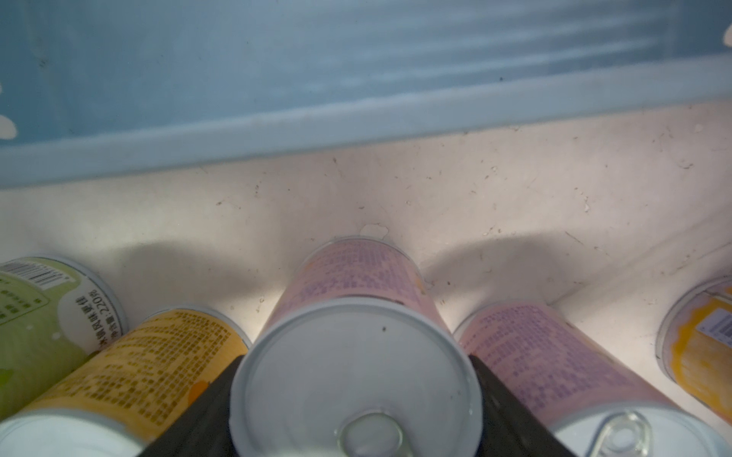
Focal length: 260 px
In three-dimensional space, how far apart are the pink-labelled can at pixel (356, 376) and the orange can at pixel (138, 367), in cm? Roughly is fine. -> 9 cm.
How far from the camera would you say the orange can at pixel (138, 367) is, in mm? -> 99 mm.
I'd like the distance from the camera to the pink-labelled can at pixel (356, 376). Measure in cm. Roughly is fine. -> 7 cm.
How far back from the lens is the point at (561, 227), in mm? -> 126 mm.
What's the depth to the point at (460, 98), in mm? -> 113 mm.
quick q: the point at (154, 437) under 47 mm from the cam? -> No.
